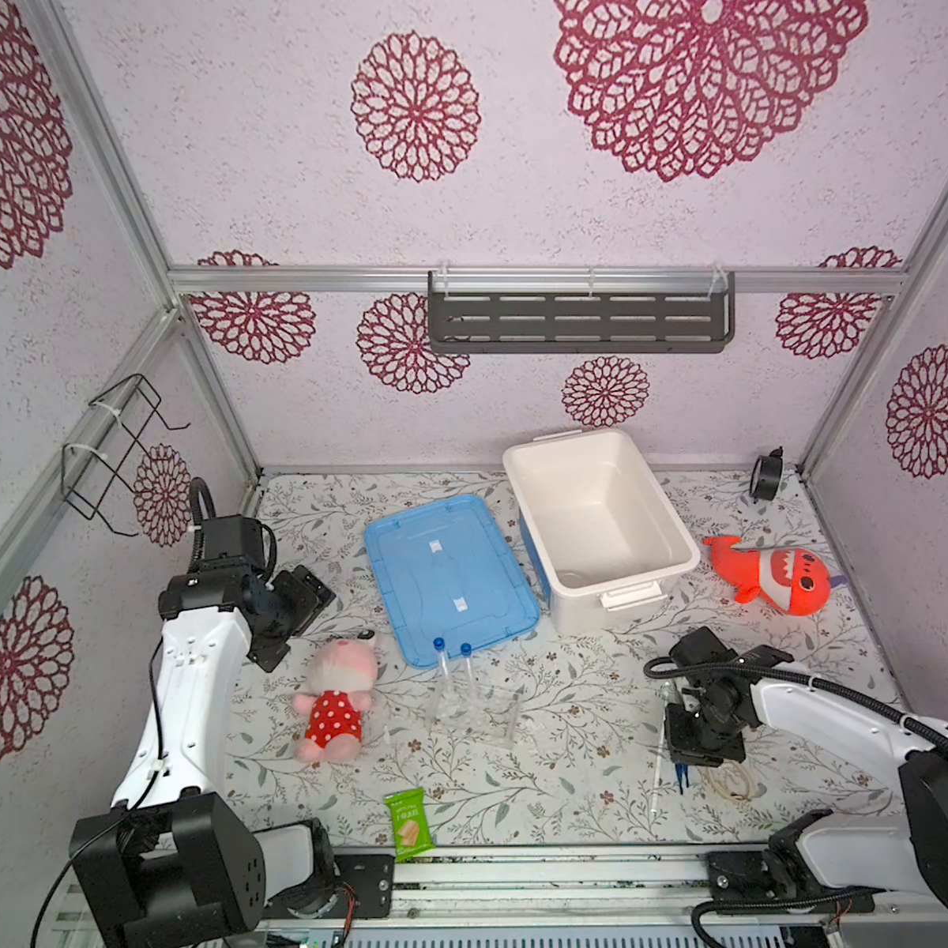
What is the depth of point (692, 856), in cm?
79.0
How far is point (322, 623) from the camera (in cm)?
100.9
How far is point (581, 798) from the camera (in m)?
0.830
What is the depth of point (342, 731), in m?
0.828
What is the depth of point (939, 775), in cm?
43.6
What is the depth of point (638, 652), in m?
0.969
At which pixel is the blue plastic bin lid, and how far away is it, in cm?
(447, 582), 103.5 cm
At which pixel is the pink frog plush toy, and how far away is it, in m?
(337, 699), 0.857 m
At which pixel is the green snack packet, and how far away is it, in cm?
(412, 835), 78.6 cm
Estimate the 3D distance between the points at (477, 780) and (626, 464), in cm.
62.6
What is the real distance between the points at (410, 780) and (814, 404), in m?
1.017
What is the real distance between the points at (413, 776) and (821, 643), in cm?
69.2
